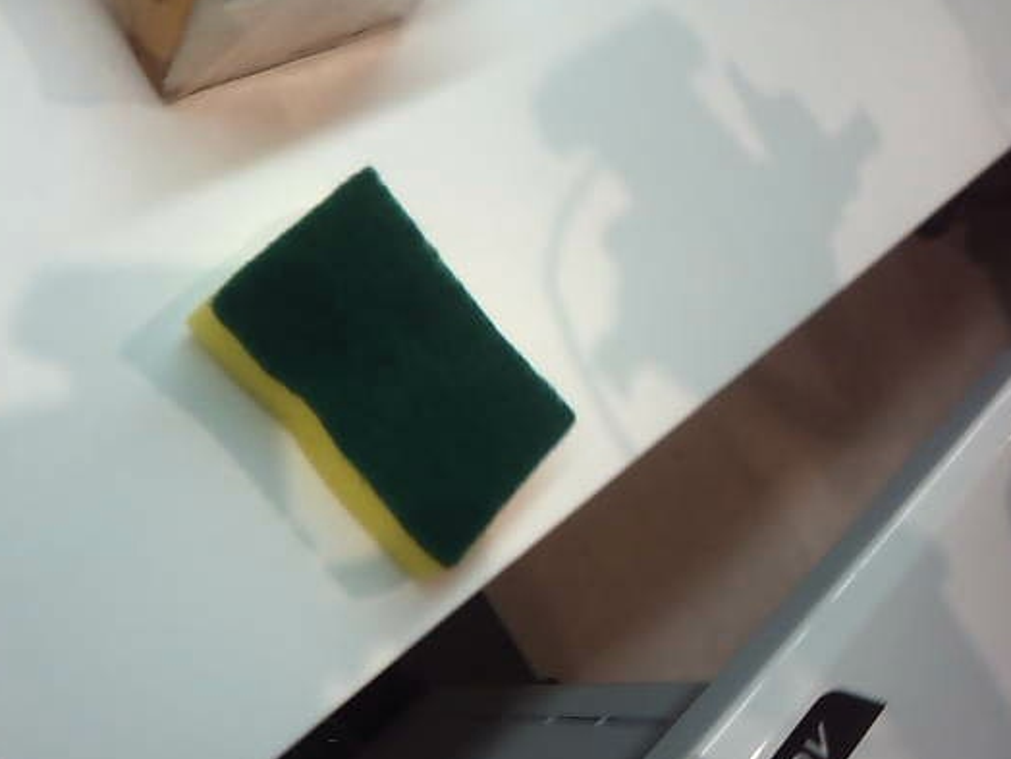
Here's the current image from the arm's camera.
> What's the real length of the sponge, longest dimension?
10.1 cm
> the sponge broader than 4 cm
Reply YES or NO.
YES
